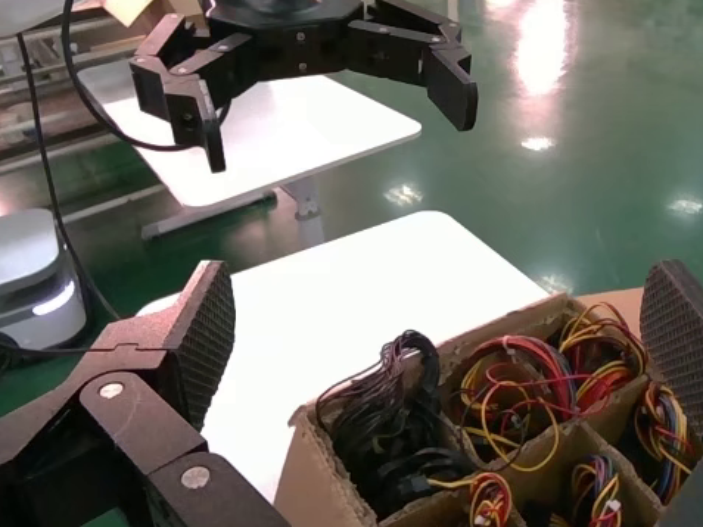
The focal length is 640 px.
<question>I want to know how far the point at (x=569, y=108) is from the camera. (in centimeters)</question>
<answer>293.7</answer>
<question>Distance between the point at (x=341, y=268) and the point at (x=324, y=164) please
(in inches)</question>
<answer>15.7</answer>
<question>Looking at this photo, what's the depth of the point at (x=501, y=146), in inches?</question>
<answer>105.4</answer>
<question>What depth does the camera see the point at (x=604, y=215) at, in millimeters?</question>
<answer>2181</answer>
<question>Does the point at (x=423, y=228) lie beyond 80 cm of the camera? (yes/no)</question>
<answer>yes</answer>
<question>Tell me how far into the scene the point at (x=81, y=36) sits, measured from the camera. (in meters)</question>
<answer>2.078</answer>
